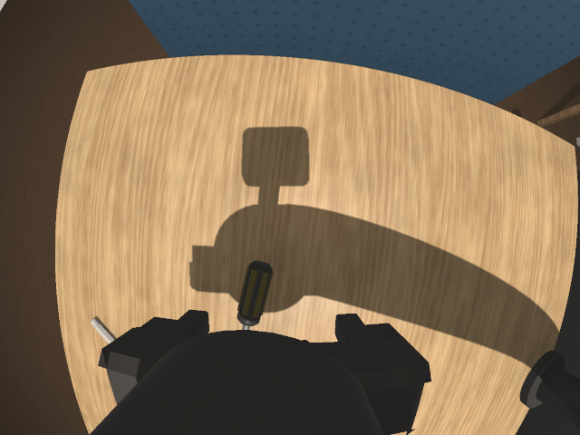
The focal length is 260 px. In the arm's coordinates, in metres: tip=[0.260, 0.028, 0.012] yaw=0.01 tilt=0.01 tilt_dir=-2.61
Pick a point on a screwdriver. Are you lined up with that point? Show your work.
Screwdriver: at (254, 294)
Spot straight below the gripper: (276, 297)
Error right in the image ≈ -0.016 m
Error up in the image ≈ 0.009 m
Image right, in the arm's axes = (cos(yaw), sin(yaw)) = (cos(0.01), sin(0.01)) = (1.000, 0.010)
Image up, in the arm's axes = (-sin(yaw), cos(yaw)) = (-0.010, 1.000)
Move = error right * image right + error up * image up = -0.016 * (1.000, 0.010) + 0.009 * (-0.010, 1.000) = (-0.016, 0.009) m
Target = tip + move = (0.260, 0.028) + (-0.016, 0.009) = (0.244, 0.037) m
Length of the move = sqrt((-0.016)^2 + 0.009^2) = 0.018 m
Lined up (within 0.02 m)? 0.018 < 0.02, so yes
